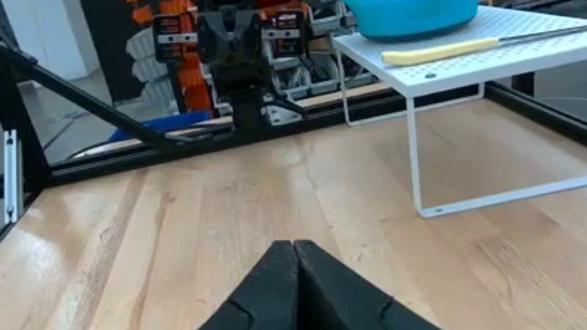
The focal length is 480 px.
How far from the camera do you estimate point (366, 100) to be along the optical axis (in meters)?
0.806

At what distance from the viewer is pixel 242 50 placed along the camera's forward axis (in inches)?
22.83

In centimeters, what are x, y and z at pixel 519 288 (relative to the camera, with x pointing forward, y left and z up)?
(37.1, -16.8, -9.2)

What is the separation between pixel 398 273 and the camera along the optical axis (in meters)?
0.411

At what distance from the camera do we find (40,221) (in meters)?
0.629

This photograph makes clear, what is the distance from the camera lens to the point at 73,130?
12.196 ft

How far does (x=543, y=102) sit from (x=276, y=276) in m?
0.677

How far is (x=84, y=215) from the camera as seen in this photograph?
0.624 m

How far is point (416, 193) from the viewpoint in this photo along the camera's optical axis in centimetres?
47.6

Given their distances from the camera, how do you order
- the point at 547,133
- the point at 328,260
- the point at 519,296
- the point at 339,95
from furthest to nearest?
1. the point at 339,95
2. the point at 547,133
3. the point at 519,296
4. the point at 328,260

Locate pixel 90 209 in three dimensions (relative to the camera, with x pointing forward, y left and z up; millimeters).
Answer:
(637, 283, -63)

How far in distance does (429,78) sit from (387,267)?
0.555ft

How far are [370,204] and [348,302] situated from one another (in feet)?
1.506

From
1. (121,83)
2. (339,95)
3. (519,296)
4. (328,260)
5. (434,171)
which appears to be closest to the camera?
(328,260)

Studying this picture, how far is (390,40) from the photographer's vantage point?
23.40 inches

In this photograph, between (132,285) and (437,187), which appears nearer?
(132,285)

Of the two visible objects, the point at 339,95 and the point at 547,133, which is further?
the point at 339,95

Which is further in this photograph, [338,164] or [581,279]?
[338,164]

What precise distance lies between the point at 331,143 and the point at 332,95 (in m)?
0.200

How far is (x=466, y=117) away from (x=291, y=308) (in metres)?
0.687

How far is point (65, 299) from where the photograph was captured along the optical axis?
1.471 feet

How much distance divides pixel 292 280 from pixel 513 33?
0.522 meters

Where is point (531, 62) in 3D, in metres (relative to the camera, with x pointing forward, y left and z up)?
(0.433, -0.203, 0.088)
